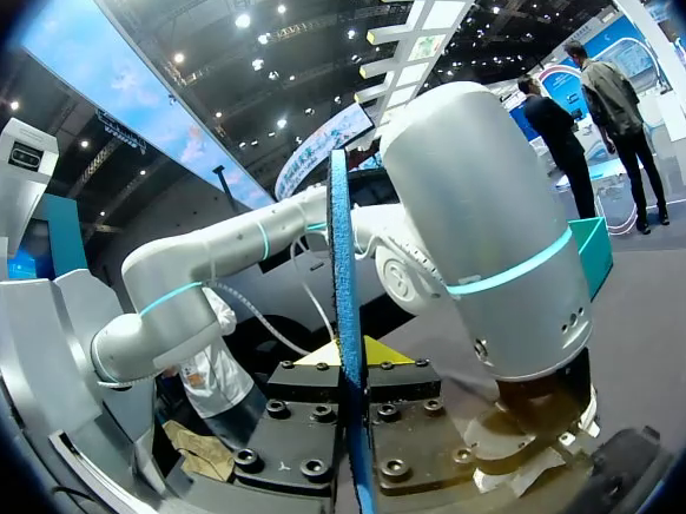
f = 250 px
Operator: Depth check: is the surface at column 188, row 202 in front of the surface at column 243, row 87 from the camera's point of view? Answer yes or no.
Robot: No.
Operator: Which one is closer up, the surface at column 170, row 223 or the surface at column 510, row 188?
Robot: The surface at column 510, row 188.
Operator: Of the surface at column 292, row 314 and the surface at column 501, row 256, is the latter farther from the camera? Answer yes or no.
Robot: No.
